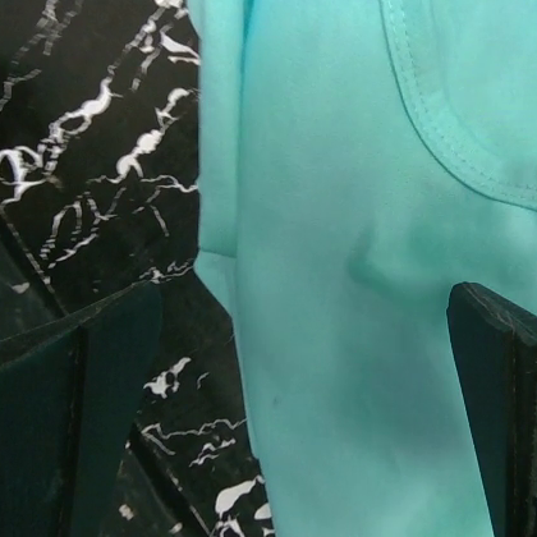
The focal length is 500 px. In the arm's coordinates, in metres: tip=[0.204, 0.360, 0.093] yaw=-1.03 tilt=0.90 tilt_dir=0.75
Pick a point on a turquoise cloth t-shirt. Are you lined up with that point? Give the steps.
Turquoise cloth t-shirt: pixel (443, 105)
Going straight down, the gripper lands at: (322, 284)
Gap right in the image: about 0.039 m
Gap up in the image: about 0.057 m
Image right, in the arm's axes = (cos(yaw), sin(yaw)) = (cos(-1.03), sin(-1.03)) = (0.515, -0.857)
Image up, in the arm's axes = (-sin(yaw), cos(yaw)) = (0.857, 0.515)
Move = gap right * image right + gap up * image up = 0.039 * (0.515, -0.857) + 0.057 * (0.857, 0.515) = (0.069, -0.004) m
Goal = tip + move = (0.204, 0.360) + (0.069, -0.004) = (0.273, 0.356) m
Length of the move = sqrt(0.069^2 + (-0.004)^2) = 0.069 m
Lined up (within 0.02 m)? 0.069 >= 0.02, so no
